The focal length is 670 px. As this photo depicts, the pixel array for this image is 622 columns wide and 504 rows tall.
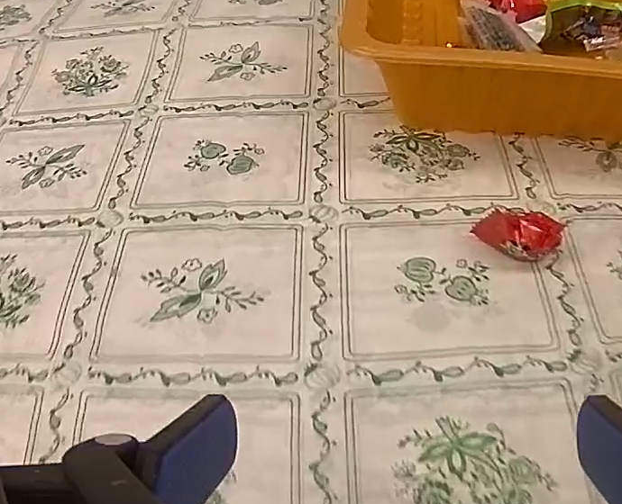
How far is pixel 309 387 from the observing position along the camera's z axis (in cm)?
24.3

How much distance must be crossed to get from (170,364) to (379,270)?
0.307 feet

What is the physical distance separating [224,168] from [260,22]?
0.14 metres

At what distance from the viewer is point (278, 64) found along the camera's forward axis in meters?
0.39

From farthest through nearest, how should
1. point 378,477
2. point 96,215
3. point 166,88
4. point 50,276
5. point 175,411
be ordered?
point 166,88
point 96,215
point 50,276
point 175,411
point 378,477

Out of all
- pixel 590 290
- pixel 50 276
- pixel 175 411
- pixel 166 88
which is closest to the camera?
pixel 175 411

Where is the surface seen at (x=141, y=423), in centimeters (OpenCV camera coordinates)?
(-6.3, 6.2, 23.6)

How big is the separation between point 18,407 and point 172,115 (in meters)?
0.19

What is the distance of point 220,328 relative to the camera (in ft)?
0.86

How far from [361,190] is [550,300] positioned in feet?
0.34

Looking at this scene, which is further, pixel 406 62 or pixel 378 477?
pixel 406 62

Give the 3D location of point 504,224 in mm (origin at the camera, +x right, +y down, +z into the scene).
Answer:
(79, -11, 267)

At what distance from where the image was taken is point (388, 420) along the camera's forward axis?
0.23m

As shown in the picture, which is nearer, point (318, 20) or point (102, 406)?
point (102, 406)

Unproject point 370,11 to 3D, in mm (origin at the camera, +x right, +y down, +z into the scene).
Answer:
(27, -118, 314)

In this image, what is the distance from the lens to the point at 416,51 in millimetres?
281

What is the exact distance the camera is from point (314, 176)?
322 mm

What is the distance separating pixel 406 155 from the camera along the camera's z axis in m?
0.33

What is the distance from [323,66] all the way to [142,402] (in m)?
0.23

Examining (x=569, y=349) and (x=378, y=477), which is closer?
(x=378, y=477)

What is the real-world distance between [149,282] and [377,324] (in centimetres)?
9.8

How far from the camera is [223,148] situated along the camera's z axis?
34.1 cm

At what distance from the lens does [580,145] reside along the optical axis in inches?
12.98
